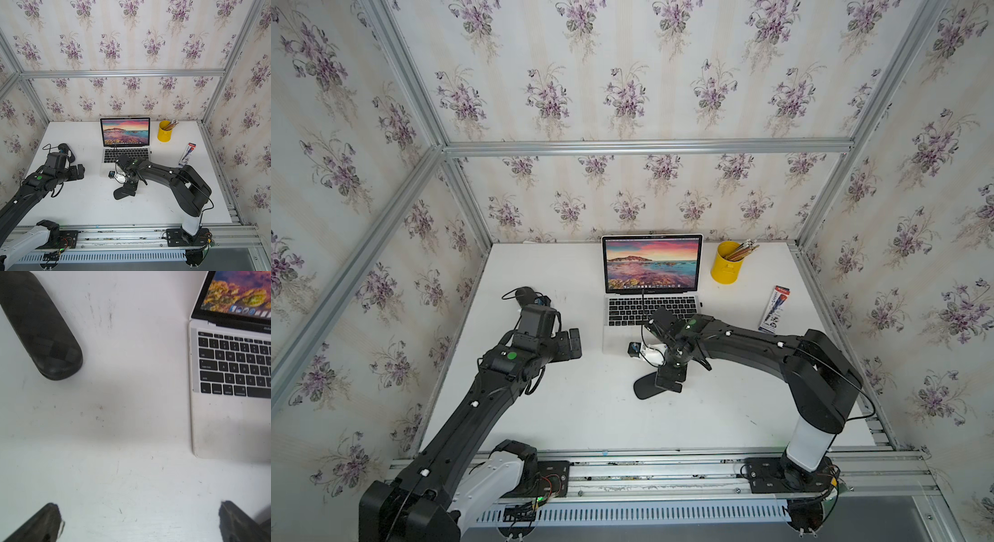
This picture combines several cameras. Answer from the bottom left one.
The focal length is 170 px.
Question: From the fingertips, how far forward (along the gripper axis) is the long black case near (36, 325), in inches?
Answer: 6.7 in

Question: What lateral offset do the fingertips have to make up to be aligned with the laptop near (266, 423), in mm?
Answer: right: 200 mm

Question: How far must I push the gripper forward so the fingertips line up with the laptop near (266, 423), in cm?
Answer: 16.9 cm

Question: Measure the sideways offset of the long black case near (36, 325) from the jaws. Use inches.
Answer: left: 5.1 in

